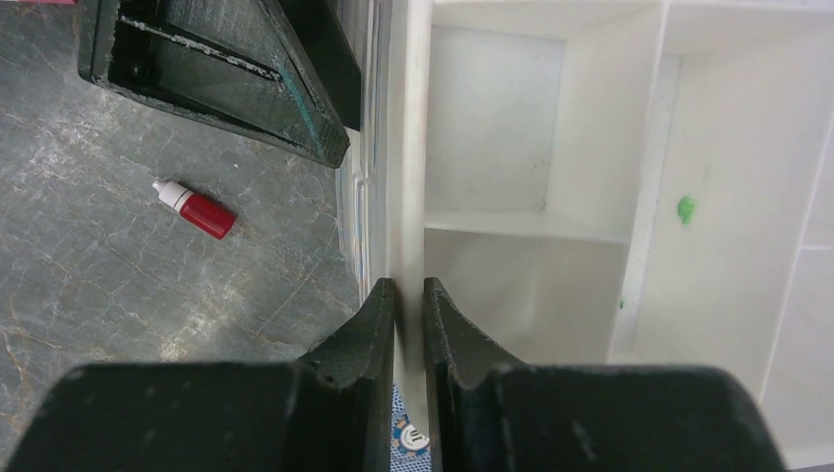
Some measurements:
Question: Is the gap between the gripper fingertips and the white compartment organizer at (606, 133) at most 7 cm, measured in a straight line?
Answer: No.

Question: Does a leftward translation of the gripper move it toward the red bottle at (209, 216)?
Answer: Yes.

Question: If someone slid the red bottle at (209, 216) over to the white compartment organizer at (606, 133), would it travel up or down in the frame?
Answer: up

